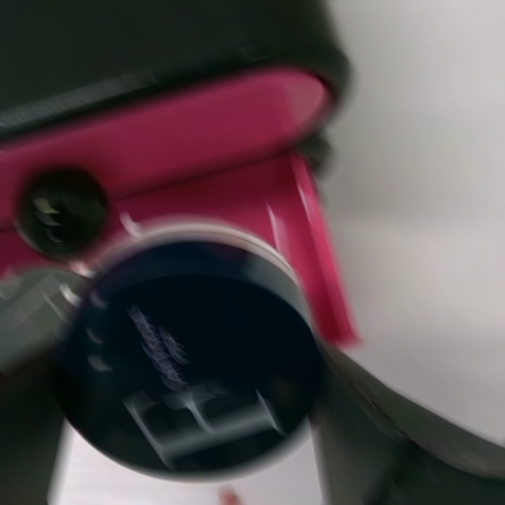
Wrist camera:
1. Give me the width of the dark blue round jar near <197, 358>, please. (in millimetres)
That'd be about 59 mm.
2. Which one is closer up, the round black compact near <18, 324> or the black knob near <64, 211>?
The black knob is nearer the lens.
